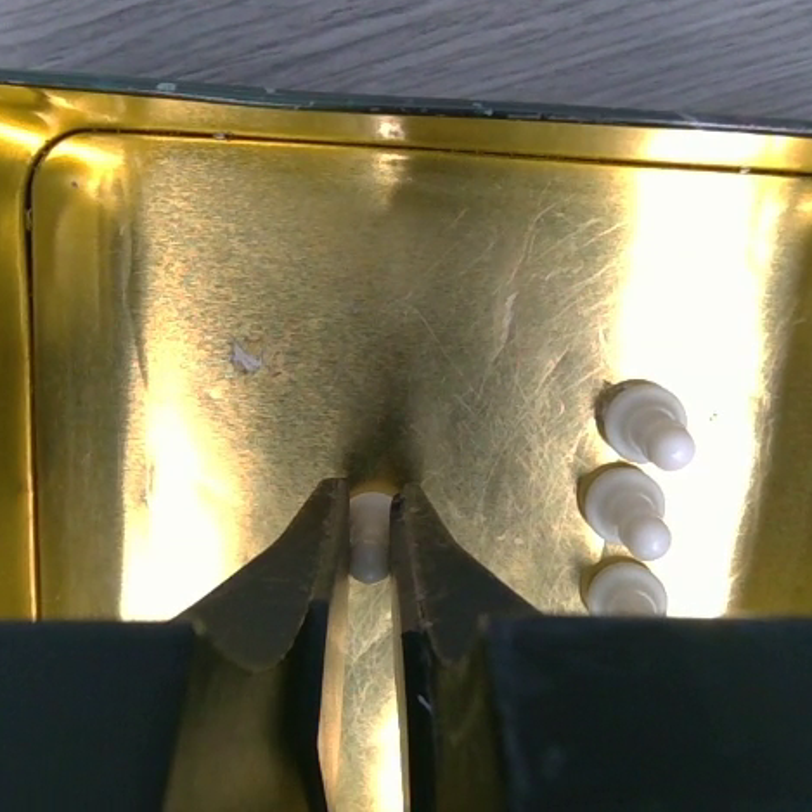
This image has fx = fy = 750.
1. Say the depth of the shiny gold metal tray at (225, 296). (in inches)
6.0 inches
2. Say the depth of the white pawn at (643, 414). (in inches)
5.6 inches
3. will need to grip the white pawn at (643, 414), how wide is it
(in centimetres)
1.7 centimetres
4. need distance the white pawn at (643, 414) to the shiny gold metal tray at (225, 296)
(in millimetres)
85 millimetres
